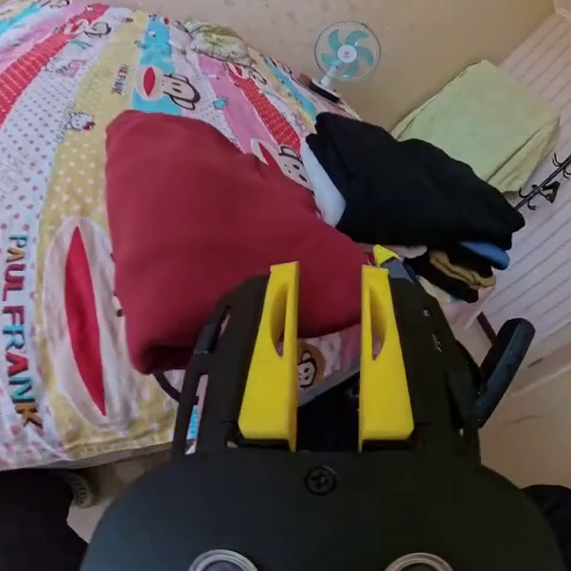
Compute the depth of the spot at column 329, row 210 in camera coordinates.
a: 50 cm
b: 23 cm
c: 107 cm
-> a: 50 cm
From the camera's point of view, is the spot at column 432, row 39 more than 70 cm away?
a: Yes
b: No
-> a: Yes
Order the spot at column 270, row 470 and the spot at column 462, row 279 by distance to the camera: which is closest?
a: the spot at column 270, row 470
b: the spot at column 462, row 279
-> a: the spot at column 270, row 470
